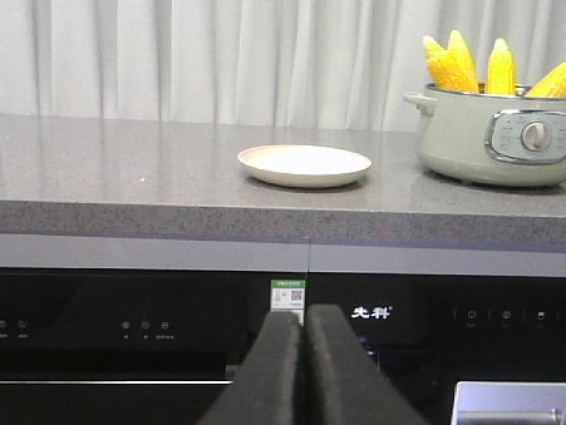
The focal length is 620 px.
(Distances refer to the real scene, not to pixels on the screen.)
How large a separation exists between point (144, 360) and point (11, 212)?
0.815 ft

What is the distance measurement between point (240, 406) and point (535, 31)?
1.40m

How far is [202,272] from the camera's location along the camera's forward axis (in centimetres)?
78.7

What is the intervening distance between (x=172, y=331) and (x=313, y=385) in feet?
2.40

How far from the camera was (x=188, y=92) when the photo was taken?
133.2 centimetres

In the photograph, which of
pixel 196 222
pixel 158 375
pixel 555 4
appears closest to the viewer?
pixel 196 222

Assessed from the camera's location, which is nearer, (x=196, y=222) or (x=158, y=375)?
(x=196, y=222)

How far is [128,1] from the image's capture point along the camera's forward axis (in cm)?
127.4

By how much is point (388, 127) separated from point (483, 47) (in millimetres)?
263

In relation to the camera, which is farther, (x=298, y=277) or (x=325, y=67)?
(x=325, y=67)

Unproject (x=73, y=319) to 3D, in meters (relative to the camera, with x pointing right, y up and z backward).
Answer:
(-0.262, -0.133, -0.795)

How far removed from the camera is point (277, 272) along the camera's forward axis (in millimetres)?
792

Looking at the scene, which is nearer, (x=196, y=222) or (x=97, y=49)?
(x=196, y=222)

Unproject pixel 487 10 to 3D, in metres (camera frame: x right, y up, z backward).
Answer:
(0.430, 0.425, -1.284)

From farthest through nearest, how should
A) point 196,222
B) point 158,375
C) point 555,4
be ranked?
point 555,4 > point 158,375 > point 196,222

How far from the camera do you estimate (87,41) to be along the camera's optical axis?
4.282 ft

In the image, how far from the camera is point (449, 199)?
0.82 metres

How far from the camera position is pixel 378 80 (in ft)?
4.44

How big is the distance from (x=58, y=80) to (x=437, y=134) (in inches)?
32.72

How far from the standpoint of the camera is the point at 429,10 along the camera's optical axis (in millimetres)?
1290

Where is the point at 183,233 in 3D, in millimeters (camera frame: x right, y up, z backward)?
(-121, -26, -765)

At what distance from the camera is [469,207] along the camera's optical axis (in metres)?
0.79

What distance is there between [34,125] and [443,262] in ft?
2.75
